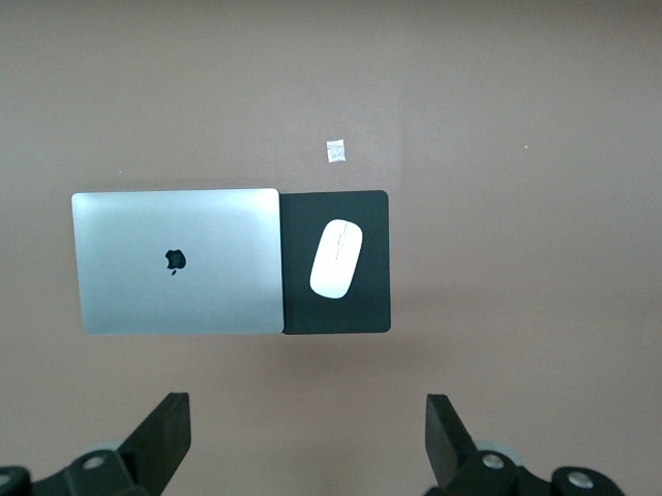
Q: i need the depth for the point at (589, 442)
I need it in cm. Reply in plain English.
A: In this image, the depth of the point at (589, 442) is roughly 60.1 cm.
Q: How far off is the small pale tape scrap at (335, 152) from the point at (604, 271)? I need it in cm. Reply in plain English.
A: The point at (604, 271) and the small pale tape scrap at (335, 152) sit about 42.1 cm from each other.
Q: Say the depth of the small pale tape scrap at (335, 152). I need it in cm. Reply in plain English.
A: The image puts the small pale tape scrap at (335, 152) at a depth of 56.2 cm.
Q: how far away is the point at (384, 471) from the camera in this shot
I need it in cm. Reply in plain English.
A: The image puts the point at (384, 471) at a depth of 61.8 cm.
Q: Is the camera more than 100 cm away from the point at (604, 271)? Reply YES or NO.
A: NO
Q: Looking at this photo, what's the depth of the point at (324, 398)? I need it in cm. Reply in plain English.
A: The z-distance from the camera to the point at (324, 398) is 60.7 cm.
